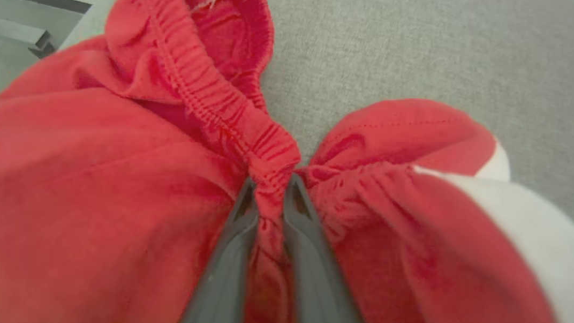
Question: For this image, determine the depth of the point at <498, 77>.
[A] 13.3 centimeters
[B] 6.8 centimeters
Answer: [A]

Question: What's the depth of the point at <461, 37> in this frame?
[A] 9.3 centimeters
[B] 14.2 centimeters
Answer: [B]

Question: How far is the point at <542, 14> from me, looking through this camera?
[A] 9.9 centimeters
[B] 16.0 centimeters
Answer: [B]

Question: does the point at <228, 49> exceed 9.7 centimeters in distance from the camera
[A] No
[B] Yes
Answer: [B]

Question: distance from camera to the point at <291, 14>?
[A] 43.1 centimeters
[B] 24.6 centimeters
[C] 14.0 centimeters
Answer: [C]

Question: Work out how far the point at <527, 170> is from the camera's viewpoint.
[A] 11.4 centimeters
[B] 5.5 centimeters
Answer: [A]

